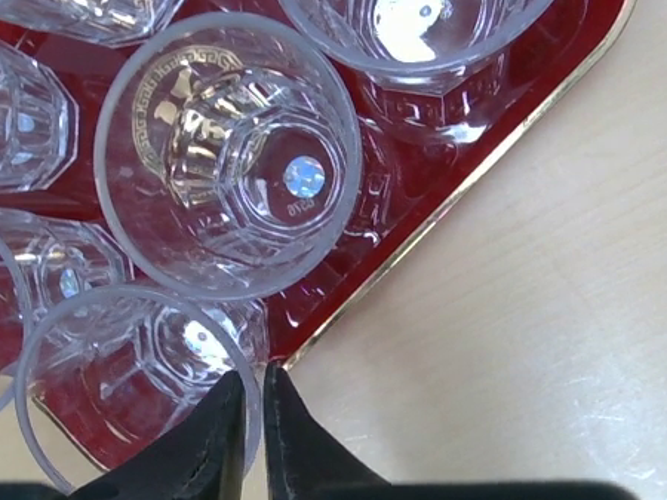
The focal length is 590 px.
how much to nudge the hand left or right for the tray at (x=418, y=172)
Right: 5.0 centimeters
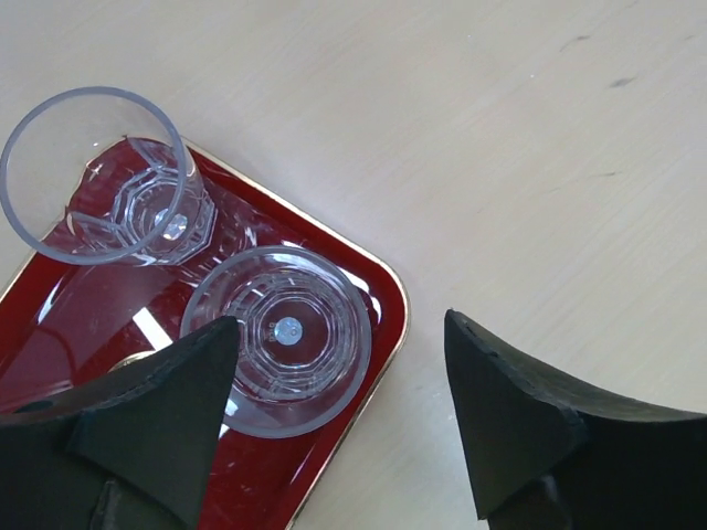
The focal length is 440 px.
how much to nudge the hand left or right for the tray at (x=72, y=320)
Left: 13.2 centimeters
